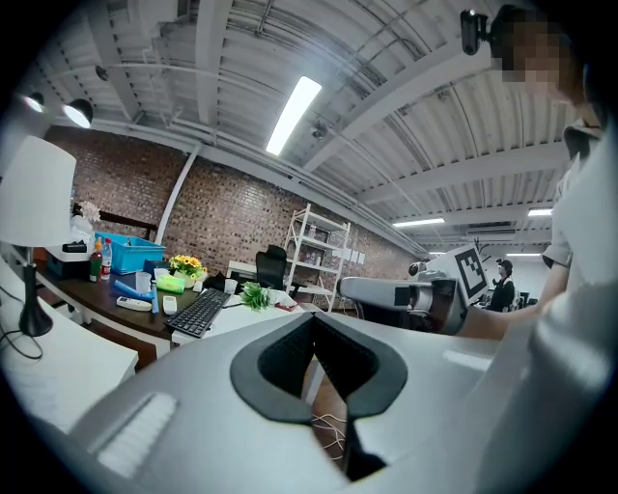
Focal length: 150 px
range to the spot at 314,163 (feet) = 7.4
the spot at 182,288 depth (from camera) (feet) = 1.9
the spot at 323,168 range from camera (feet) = 9.4
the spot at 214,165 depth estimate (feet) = 7.2
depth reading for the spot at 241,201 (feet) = 8.1
